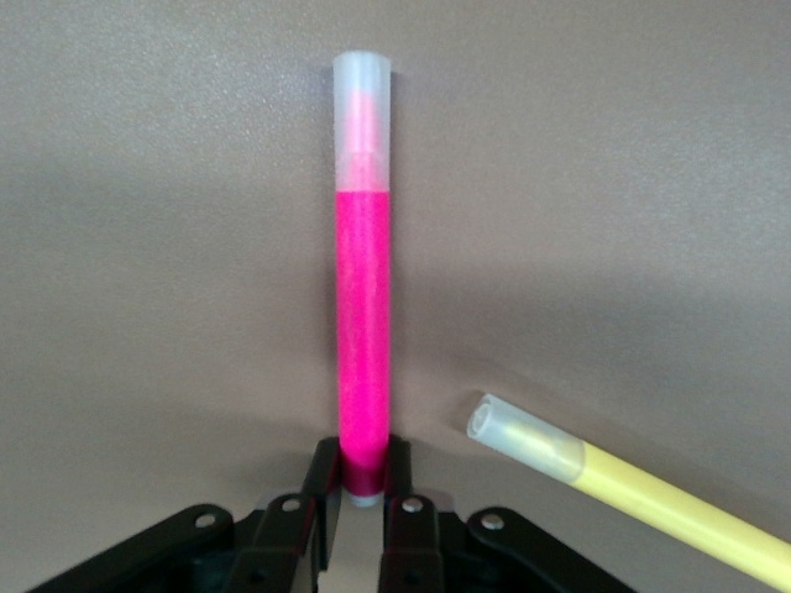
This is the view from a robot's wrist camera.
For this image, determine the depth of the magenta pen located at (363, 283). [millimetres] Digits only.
131
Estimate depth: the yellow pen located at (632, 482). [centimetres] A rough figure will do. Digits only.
15
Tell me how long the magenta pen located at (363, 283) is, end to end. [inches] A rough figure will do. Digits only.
5
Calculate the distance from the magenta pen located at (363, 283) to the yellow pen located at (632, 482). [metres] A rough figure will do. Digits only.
0.11
